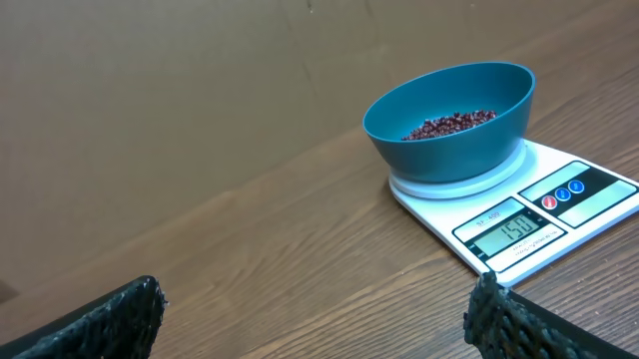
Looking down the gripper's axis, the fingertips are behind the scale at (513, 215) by 165 mm.
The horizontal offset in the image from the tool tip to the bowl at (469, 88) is 174 mm right.
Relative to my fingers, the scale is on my right.
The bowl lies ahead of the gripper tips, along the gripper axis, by 317 mm.
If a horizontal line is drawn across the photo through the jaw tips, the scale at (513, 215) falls above it.
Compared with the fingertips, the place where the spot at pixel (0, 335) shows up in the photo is lower.
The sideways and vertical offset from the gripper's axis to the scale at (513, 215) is 166 mm right and 77 mm down.
